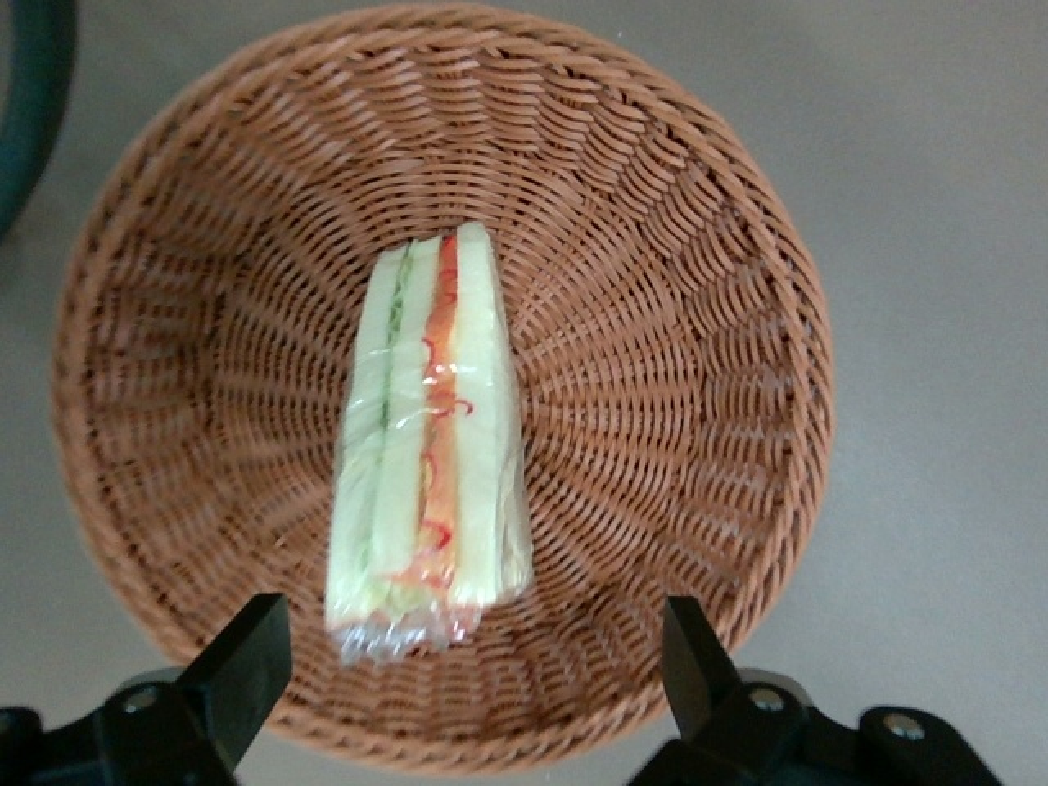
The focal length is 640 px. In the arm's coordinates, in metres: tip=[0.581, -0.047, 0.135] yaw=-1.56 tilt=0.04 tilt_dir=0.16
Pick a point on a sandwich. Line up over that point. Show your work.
Sandwich: pixel (431, 442)
Where the gripper would land: (483, 593)
Offset right in the image ≈ -0.017 m
Offset up in the image ≈ 0.036 m
Image right, in the arm's axes = (cos(yaw), sin(yaw)) = (cos(-1.56), sin(-1.56)) = (0.011, -1.000)
Image up, in the arm's axes = (-sin(yaw), cos(yaw)) = (1.000, 0.011)
Move = offset right * image right + offset up * image up = -0.017 * (0.011, -1.000) + 0.036 * (1.000, 0.011) = (0.036, 0.017) m
New position = tip + move = (0.581, -0.047) + (0.036, 0.017) = (0.617, -0.030) m
Length of the move = sqrt(0.036^2 + 0.017^2) = 0.040 m
Lined up already (within 0.02 m)? 0.040 >= 0.02, so no
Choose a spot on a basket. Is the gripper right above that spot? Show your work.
Basket: pixel (688, 377)
Where the gripper would land: (483, 593)
Offset right in the image ≈ 0.082 m
Offset up in the image ≈ 0.047 m
Image right, in the arm's axes = (cos(yaw), sin(yaw)) = (cos(-1.56), sin(-1.56)) = (0.011, -1.000)
Image up, in the arm's axes = (-sin(yaw), cos(yaw)) = (1.000, 0.011)
Move = offset right * image right + offset up * image up = 0.082 * (0.011, -1.000) + 0.047 * (1.000, 0.011) = (0.048, -0.081) m
New position = tip + move = (0.581, -0.047) + (0.048, -0.081) = (0.629, -0.128) m
Length of the move = sqrt(0.048^2 + (-0.081)^2) = 0.094 m
Lined up (within 0.02 m)? 0.094 >= 0.02, so no
